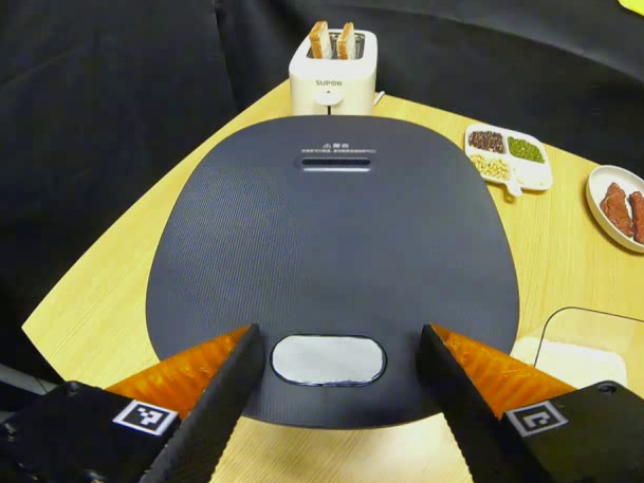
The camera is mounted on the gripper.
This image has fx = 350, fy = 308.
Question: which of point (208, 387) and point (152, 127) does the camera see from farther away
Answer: Point (152, 127), by depth.

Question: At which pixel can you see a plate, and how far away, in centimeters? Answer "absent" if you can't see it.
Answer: (629, 207), 37.2 cm

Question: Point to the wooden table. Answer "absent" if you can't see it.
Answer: (608, 277)

